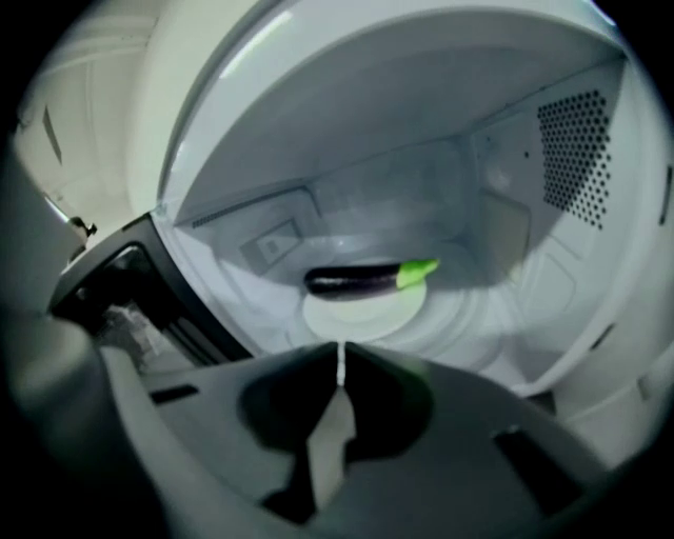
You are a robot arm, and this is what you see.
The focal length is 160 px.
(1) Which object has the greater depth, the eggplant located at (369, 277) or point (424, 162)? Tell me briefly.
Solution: I think point (424, 162).
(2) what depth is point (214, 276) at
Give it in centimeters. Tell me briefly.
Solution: I'd estimate 14.7 centimetres.
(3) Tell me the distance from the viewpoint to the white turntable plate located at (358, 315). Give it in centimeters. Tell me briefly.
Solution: I'd say 17.3 centimetres.
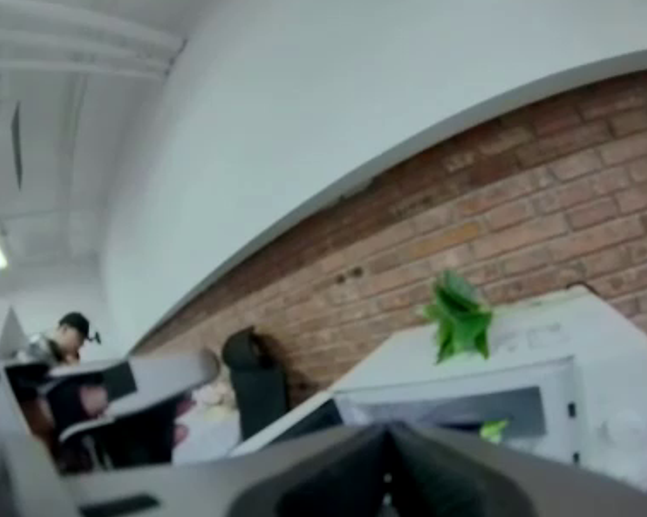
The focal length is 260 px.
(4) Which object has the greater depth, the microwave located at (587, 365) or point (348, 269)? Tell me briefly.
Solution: I think point (348, 269).
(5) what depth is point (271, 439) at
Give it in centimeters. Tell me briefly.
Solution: I'd estimate 28.4 centimetres.
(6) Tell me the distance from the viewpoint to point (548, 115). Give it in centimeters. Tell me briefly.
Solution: I'd say 42.6 centimetres.
